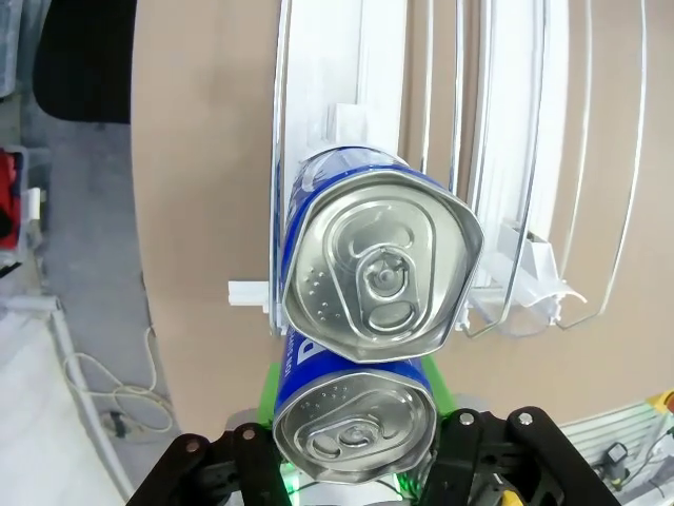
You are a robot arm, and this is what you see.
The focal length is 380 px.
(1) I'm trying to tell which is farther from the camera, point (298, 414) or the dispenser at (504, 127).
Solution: The dispenser at (504, 127).
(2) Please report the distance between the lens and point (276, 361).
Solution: Roughly 26.7 cm.
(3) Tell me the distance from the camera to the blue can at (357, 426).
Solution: Roughly 11.1 cm.
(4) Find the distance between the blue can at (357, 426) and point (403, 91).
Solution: Roughly 18.2 cm.
